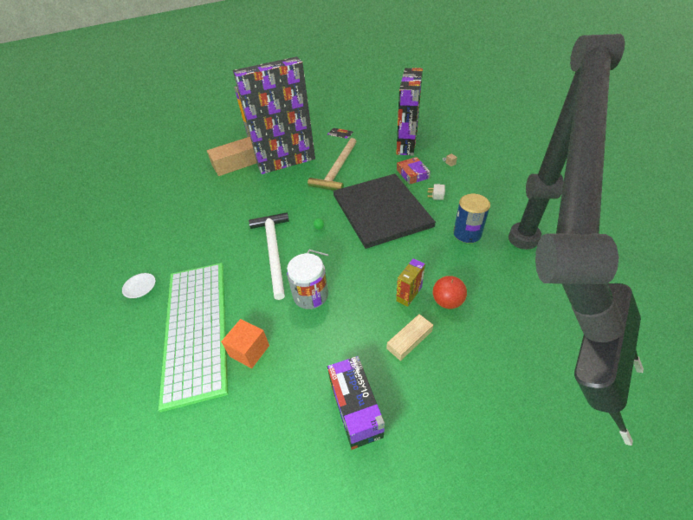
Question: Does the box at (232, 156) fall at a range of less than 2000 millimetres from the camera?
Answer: yes

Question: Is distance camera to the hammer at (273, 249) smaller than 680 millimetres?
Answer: no

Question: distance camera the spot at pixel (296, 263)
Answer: 837 millimetres

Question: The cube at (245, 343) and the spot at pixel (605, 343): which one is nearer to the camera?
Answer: the spot at pixel (605, 343)

